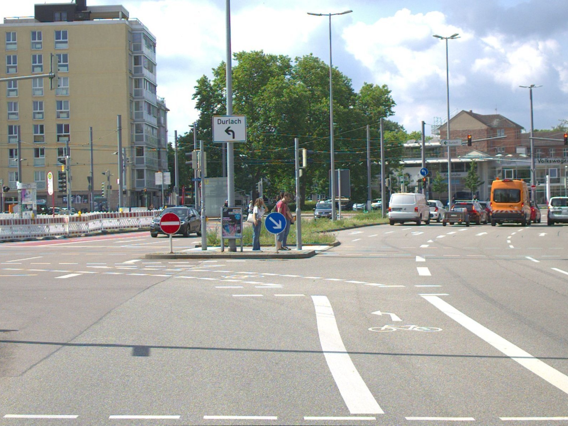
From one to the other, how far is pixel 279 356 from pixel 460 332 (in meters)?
3.23

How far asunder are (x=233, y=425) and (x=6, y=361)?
4071 millimetres

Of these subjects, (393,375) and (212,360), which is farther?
(212,360)

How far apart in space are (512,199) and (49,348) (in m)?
60.7

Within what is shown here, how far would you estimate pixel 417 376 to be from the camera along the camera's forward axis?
11156 mm

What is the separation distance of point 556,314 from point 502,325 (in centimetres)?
170

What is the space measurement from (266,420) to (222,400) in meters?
1.05

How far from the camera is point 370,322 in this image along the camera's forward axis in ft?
52.6

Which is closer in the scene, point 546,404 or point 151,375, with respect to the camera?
point 546,404

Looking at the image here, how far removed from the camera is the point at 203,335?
1427cm

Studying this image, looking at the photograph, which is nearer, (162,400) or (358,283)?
(162,400)

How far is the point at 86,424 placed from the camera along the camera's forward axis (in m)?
8.50

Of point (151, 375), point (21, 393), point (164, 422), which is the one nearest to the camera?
point (164, 422)

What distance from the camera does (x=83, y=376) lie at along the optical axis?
35.5 ft

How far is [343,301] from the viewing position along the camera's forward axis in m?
19.1

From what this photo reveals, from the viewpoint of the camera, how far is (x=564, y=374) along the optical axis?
36.7 ft

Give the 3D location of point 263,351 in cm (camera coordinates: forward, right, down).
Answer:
(1278, -22, 145)

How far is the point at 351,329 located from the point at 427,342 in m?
1.50

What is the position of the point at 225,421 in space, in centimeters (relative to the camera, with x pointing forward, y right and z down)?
(865, -42, 148)

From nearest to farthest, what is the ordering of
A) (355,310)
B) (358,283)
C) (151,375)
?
(151,375) < (355,310) < (358,283)

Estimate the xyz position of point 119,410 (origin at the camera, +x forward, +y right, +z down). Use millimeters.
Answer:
(9106, -1232, 1469)

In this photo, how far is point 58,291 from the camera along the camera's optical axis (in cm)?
2071

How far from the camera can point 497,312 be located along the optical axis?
17.4 m
